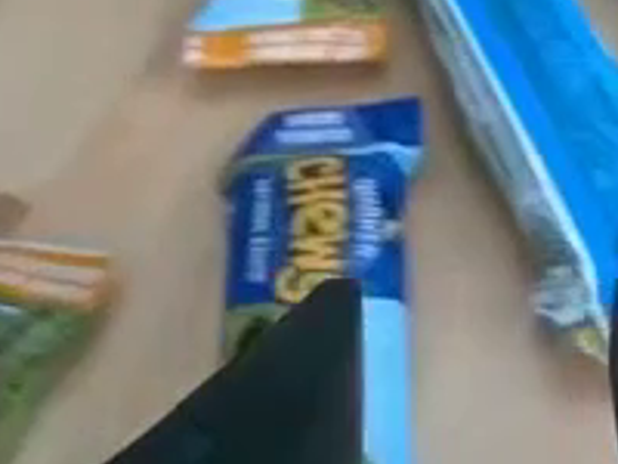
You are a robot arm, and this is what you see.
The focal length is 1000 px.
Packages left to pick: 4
Prompt: Estimate depth: the surface at (156, 437). Give it in meters. Tell me briefly.
Response: Depth: 0.07 meters.

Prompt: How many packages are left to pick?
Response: 4 packages

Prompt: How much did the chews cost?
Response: Can't tell from the photo.

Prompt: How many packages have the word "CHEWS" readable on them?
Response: Just one package shows that word.

Prompt: For this image, determine the depth of the surface at (50, 119). Give it in meters. Answer in a sentence.
Response: It's about 0.22 meters away.

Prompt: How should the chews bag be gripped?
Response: Grip it gently across its sides so the soft packaging isn't torn.

Prompt: I'd like the distance from the camera to the blue bar at (560, 112). Give it in meters. Tell me briefly.
Response: Approximately 0.18 meters.

